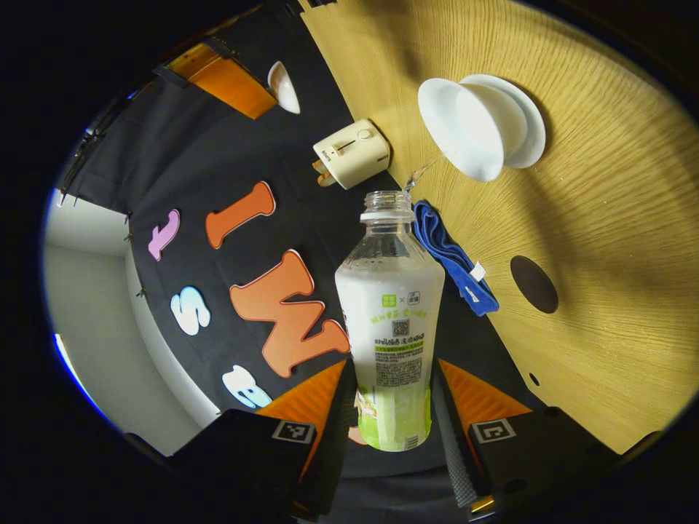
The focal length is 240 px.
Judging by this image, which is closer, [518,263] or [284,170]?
[518,263]

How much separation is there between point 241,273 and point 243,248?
87 mm

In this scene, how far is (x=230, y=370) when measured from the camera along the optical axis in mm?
724

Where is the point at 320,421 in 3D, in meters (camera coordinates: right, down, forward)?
(-0.016, 0.076, 0.076)

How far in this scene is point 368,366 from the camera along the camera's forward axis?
10.9 centimetres

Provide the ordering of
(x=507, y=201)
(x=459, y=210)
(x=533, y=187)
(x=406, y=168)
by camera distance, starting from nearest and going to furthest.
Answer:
(x=533, y=187) < (x=507, y=201) < (x=459, y=210) < (x=406, y=168)

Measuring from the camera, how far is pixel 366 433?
119 mm

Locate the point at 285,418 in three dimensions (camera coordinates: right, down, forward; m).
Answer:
(-0.033, 0.077, 0.079)

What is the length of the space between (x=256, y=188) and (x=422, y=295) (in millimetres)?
746

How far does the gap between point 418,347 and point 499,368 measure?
2.178 feet

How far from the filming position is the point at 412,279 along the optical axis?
0.094 meters

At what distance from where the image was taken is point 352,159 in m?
0.472

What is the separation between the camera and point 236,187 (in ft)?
2.326

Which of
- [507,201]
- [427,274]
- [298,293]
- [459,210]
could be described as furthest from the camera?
[298,293]

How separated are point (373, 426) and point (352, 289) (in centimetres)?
10.7

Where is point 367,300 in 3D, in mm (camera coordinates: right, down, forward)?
(7, 19, 99)

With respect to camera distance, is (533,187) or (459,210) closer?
(533,187)

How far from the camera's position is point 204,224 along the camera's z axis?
2.407 ft

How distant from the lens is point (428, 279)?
0.315 ft

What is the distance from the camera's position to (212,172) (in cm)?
71.0

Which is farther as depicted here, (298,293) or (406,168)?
(298,293)

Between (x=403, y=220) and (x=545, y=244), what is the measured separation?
6.53 inches

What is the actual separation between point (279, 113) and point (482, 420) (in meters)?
0.848
